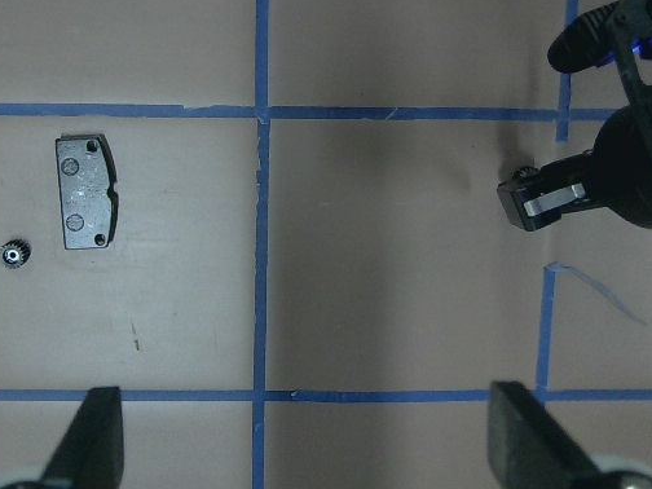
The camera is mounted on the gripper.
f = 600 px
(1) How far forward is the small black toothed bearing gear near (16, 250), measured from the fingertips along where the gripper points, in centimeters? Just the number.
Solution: 31.6
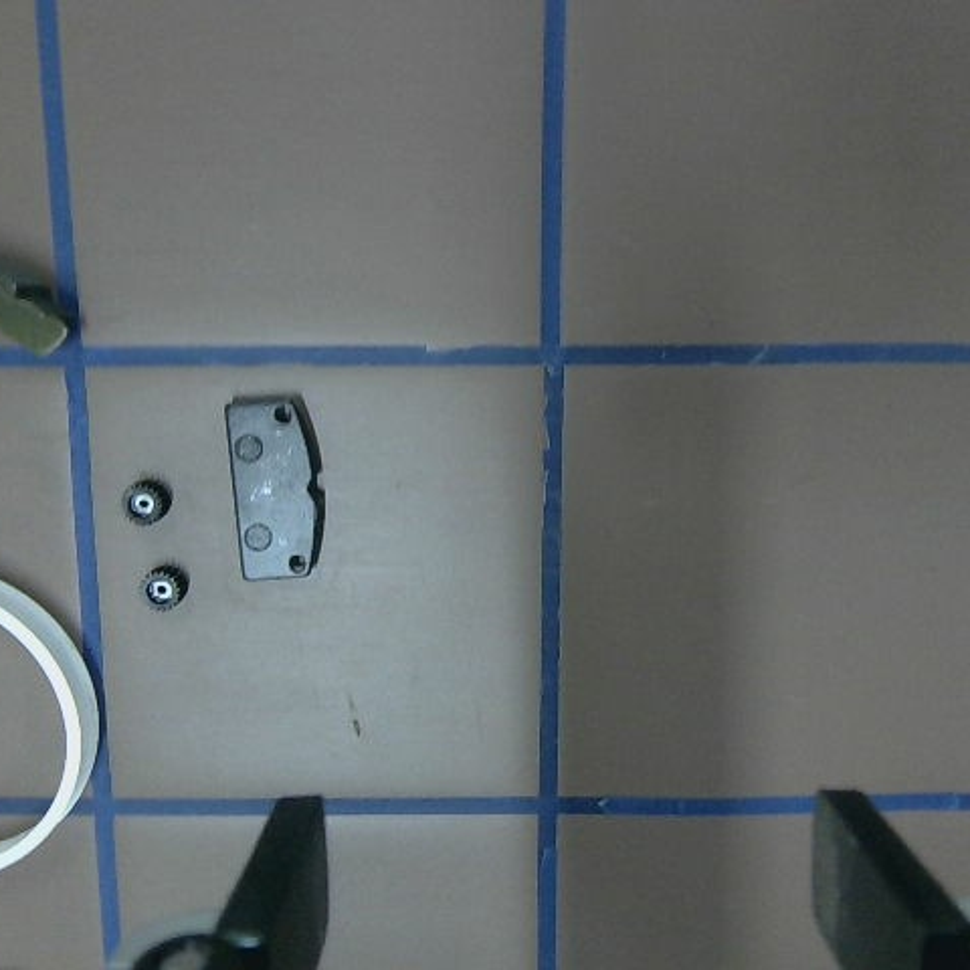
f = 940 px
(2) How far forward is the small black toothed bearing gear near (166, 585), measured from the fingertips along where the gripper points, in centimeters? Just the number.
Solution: 31.2
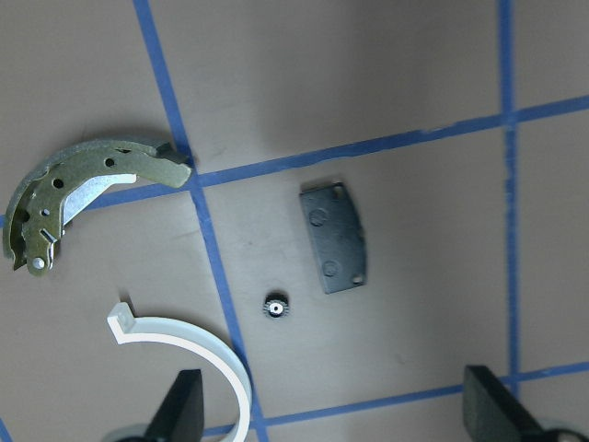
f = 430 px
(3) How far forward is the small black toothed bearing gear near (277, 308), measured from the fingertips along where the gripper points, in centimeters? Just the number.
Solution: 19.6
